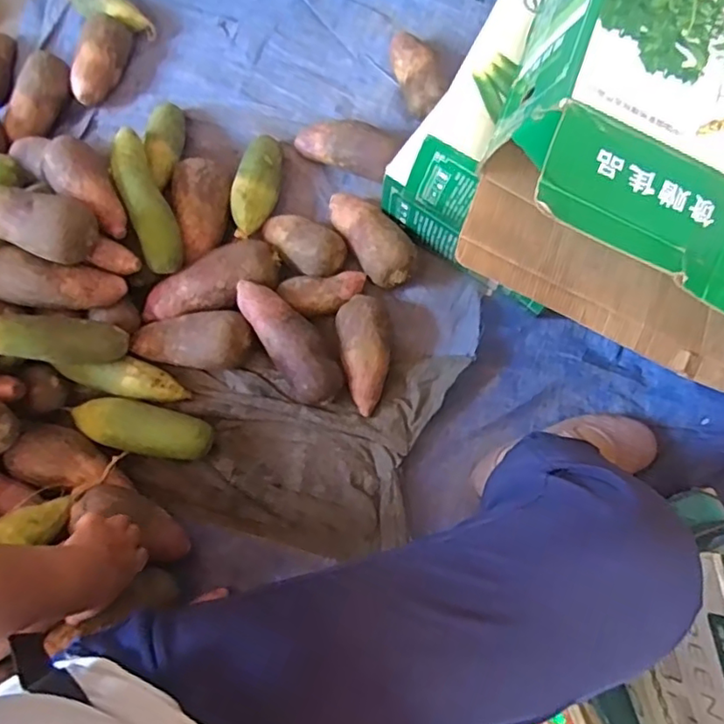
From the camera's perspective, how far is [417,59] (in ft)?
2.901

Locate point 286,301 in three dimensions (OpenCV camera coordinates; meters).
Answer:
(-0.104, -0.084, 0.802)

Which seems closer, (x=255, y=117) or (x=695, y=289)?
(x=695, y=289)

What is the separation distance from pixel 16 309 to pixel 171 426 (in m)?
0.253

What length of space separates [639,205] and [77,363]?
0.664 meters

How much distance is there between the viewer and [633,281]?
0.605 metres

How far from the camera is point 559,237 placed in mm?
590

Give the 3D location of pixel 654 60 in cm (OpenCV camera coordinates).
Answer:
(23.1, -23.8, 46.0)

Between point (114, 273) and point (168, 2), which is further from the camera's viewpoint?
point (168, 2)

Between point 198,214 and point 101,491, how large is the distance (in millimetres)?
391

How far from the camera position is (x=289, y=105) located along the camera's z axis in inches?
38.05

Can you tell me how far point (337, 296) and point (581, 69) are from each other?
0.434 meters

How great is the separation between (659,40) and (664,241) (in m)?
0.163

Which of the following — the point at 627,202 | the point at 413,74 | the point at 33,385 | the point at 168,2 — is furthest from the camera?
the point at 168,2

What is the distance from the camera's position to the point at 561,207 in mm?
436

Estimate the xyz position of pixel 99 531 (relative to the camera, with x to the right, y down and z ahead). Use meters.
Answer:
(-0.265, 0.170, 0.586)

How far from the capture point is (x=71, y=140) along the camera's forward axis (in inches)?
30.84

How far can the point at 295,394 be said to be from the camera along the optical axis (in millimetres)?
761

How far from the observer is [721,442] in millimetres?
766

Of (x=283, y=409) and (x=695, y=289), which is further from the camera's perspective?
(x=283, y=409)

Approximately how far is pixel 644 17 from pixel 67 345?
69.6 centimetres

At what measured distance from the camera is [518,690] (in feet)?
1.058

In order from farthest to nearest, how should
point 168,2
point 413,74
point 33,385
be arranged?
point 168,2
point 413,74
point 33,385
